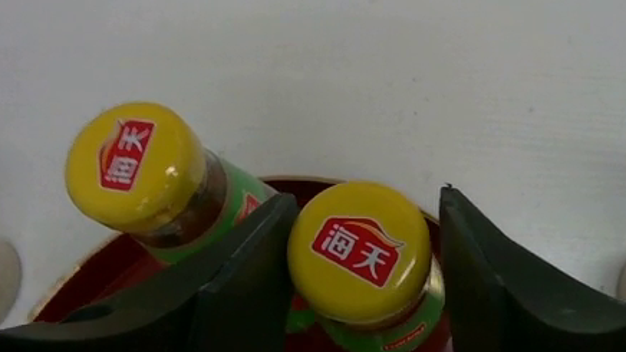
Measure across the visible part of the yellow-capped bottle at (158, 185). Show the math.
Physical span ~ 2.9 cm
Edge pixels: (122, 232), (196, 137)
Apparent span = sqrt((196 - 122)**2 + (232 - 137)**2) = 120 px
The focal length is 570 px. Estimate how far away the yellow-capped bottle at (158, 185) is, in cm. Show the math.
Distance = focal length * physical span / apparent span = 570 * 2.9 / 120 = 13.8 cm
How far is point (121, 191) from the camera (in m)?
0.135
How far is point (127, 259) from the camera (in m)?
0.316
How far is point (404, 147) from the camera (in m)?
0.343
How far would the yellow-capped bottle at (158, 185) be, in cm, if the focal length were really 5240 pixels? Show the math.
Distance = focal length * physical span / apparent span = 5240 * 2.9 / 120 = 126.6 cm
